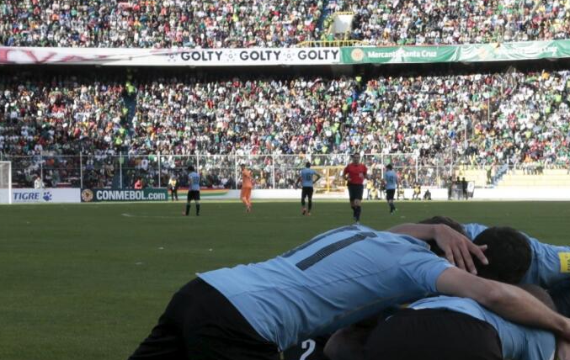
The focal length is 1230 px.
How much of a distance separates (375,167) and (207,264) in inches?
1712

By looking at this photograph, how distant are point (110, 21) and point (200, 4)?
212 inches

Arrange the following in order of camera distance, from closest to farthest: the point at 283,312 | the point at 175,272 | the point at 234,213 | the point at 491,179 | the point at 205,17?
the point at 283,312
the point at 175,272
the point at 234,213
the point at 491,179
the point at 205,17

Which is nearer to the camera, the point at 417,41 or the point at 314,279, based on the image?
the point at 314,279

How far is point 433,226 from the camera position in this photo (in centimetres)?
607

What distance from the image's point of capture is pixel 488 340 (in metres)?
5.12

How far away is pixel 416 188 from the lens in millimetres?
60846

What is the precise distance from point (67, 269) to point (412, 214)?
22.8 metres

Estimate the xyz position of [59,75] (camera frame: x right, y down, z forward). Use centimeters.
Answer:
(-1236, -575, 6902)

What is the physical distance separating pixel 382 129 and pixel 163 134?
11624 millimetres

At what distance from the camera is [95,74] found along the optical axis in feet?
228

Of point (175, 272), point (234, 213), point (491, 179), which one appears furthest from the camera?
point (491, 179)

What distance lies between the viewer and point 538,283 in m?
6.10

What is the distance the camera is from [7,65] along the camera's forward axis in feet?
219

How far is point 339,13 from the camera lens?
7158 centimetres

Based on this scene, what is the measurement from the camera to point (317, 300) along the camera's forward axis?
5548 mm

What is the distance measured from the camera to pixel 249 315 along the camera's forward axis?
5425 mm

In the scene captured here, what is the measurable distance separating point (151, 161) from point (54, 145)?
5564 mm

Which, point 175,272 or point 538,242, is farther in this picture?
point 175,272

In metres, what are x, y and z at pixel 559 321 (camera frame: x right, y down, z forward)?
(1.20, 0.62, 5.33)

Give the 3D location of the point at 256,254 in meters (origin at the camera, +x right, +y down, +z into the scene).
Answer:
(-0.48, 1.26, 20.82)

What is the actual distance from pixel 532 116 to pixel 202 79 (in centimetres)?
1889

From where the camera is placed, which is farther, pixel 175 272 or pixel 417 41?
pixel 417 41
